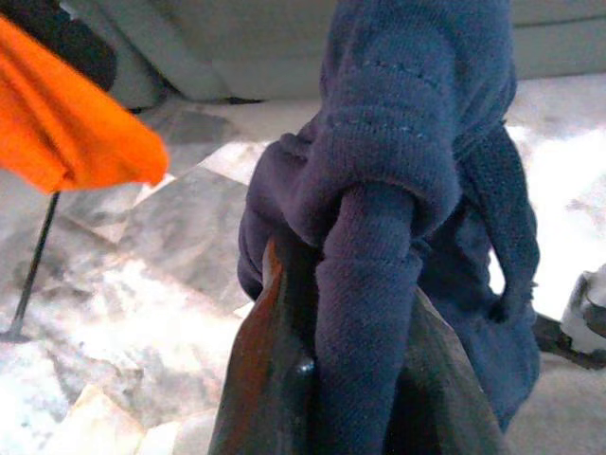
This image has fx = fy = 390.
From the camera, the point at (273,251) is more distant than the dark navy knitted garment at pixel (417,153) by 2.8 centimetres.
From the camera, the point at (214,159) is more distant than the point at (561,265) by 30.3 centimetres.
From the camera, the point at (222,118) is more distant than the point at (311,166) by 101.8 centimetres.
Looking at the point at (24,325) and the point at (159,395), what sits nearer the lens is the point at (159,395).
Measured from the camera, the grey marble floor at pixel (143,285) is 90.3 centimetres away.
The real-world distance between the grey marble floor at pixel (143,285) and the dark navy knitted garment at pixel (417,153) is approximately 94.9 centimetres.
